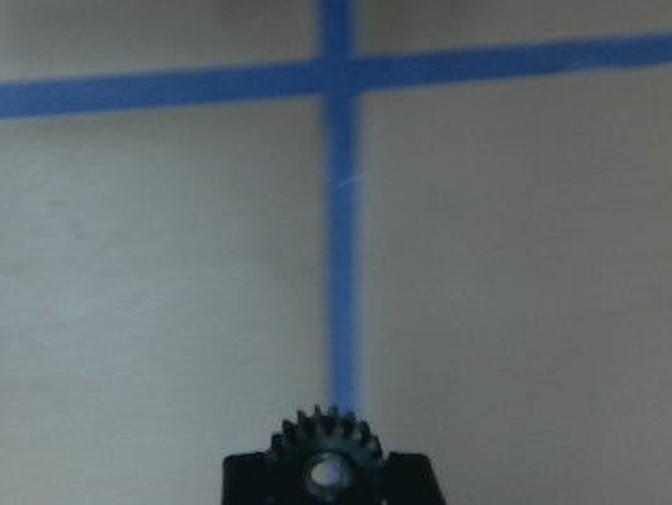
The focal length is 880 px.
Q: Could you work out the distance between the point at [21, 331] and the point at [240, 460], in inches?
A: 4.0
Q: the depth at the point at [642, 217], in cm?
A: 24.7
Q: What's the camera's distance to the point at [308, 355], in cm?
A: 24.7
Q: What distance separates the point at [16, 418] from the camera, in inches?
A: 9.5
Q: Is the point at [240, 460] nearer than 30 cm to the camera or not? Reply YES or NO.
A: YES
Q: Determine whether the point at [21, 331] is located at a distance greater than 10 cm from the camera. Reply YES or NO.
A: YES
